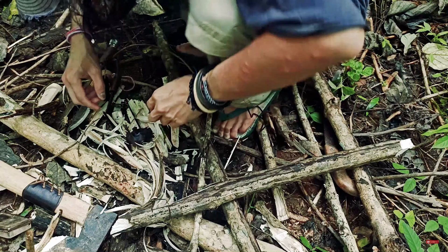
<question>Set the gripper width for the leather sheath: how wide is it, in centimetres?</question>
<answer>I'd estimate 4.6 centimetres.</answer>
<question>What's your best estimate of how long the fallen log at pixel x=260, y=183 is, in centimetres?</question>
<answer>Probably 60.9 centimetres.</answer>
<question>Quick one: depth of the fallen log at pixel x=260, y=183, in centimetres?</question>
<answer>Close to 92.2 centimetres.</answer>
<question>What is the longest dimension of the leather bracelet at pixel x=204, y=93, in centimetres?</question>
<answer>Around 7.4 centimetres long.</answer>
<question>Need depth of the green flip flop from the camera. (Unit: centimetres)</question>
<answer>104.1 centimetres.</answer>
<question>how far between the leather bracelet at pixel x=204, y=93 and the green flip flop at pixel x=244, y=110
(Unit: centimetres)</question>
<answer>Roughly 22.5 centimetres.</answer>
